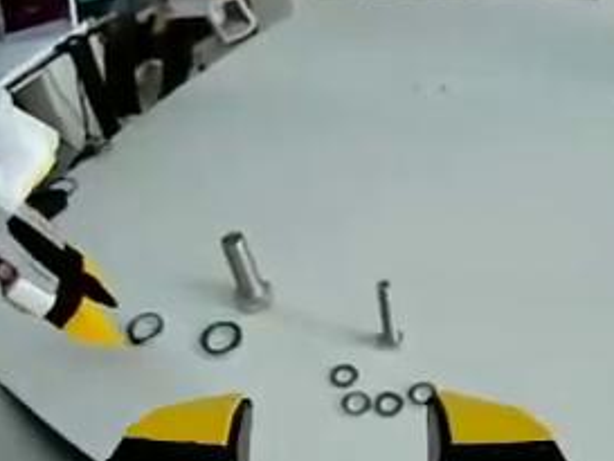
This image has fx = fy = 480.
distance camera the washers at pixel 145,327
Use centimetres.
38.5 cm or so.
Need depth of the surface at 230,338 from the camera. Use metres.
Maybe 0.360 m.
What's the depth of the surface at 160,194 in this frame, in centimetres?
The surface at 160,194 sits about 54.8 cm away.
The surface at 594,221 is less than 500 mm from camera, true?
Yes
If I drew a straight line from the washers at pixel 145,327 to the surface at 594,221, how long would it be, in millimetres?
Straight line: 401 mm.
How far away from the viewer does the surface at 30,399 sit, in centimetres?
Its depth is about 33.8 cm.
